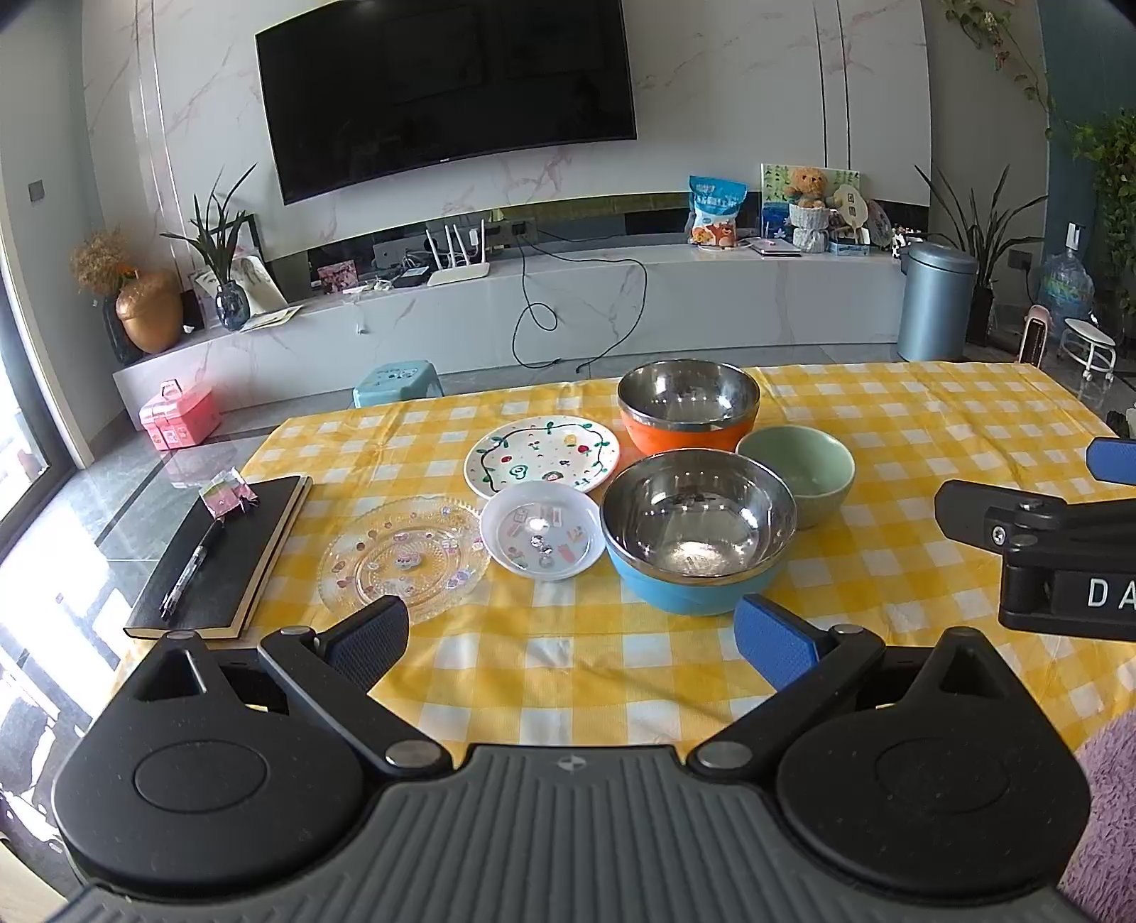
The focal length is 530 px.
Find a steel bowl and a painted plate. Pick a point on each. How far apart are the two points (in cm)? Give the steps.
Steel bowl: at (688, 517), depth ≈ 35.6 cm
Painted plate: at (561, 450), depth ≈ 51.1 cm
Gap in the image plane ≈ 10.3 cm
Depth gap = 51.1 − 35.6 = 15.5 cm
Total distance = √(gap in the image plane² + depth gap²) = √(10.3² + 15.5²) = 18.6 cm
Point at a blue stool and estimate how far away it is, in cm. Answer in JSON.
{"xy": [392, 383], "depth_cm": 134.3}
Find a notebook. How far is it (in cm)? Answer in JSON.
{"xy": [222, 594], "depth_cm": 36.1}
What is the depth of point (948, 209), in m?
1.436
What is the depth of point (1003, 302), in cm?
169.3
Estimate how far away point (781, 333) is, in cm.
160.2
